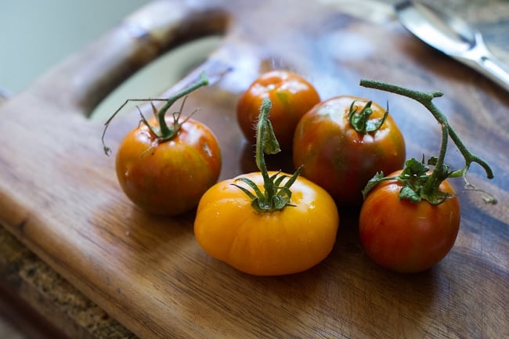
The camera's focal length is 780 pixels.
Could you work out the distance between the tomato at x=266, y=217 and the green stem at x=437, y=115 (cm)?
8.7
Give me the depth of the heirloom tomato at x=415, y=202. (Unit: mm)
347
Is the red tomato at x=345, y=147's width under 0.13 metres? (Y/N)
Y
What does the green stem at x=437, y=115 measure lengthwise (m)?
0.069
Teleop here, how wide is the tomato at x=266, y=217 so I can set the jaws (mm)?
62
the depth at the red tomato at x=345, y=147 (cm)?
37.5
